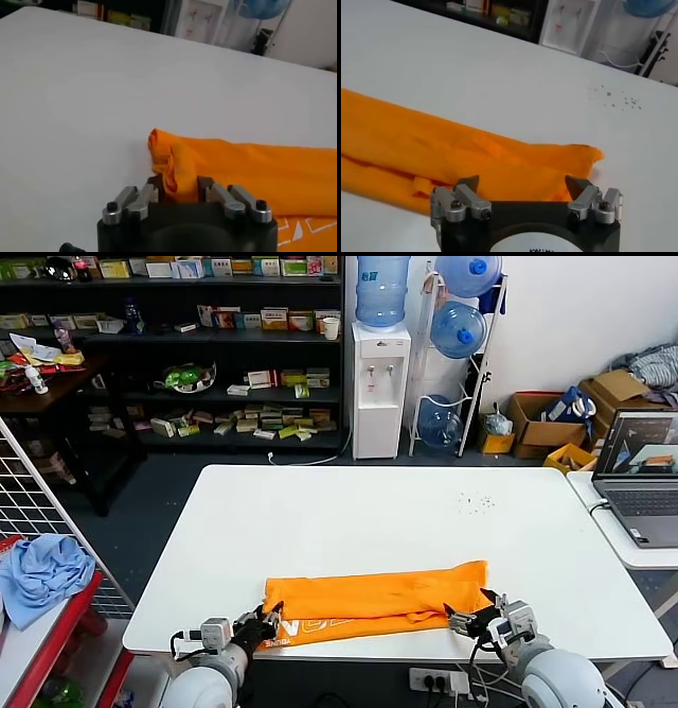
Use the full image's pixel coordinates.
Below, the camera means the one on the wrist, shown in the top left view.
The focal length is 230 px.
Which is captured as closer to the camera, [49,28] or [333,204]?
[333,204]

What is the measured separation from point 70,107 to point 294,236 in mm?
293

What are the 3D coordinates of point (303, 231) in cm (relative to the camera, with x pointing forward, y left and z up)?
(23.8, -14.5, -11.3)

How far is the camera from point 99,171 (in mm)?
214

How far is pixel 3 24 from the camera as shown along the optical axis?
40.9 centimetres

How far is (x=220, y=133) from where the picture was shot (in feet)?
0.984

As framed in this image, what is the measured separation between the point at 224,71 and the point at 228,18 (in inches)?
63.51

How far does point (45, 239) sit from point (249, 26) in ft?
7.007

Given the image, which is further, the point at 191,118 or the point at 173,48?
the point at 173,48

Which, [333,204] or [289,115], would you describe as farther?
[289,115]

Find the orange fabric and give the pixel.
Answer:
[177, 174]

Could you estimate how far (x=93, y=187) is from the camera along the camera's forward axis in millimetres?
200

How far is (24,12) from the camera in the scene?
474mm

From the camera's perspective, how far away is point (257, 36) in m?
1.904

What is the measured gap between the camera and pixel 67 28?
457 mm

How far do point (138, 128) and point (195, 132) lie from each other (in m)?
0.073

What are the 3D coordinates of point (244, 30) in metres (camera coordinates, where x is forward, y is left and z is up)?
(1.932, -0.655, 0.827)

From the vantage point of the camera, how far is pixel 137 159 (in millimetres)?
237
